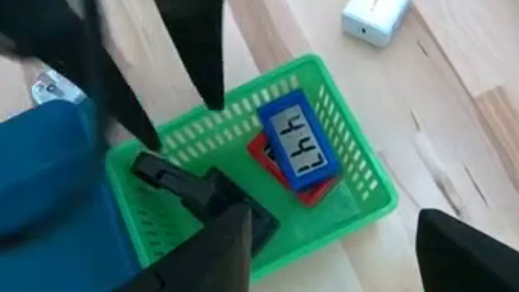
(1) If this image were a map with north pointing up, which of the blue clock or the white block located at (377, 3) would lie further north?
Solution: The white block.
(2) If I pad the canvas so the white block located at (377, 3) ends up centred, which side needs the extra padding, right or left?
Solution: Right.
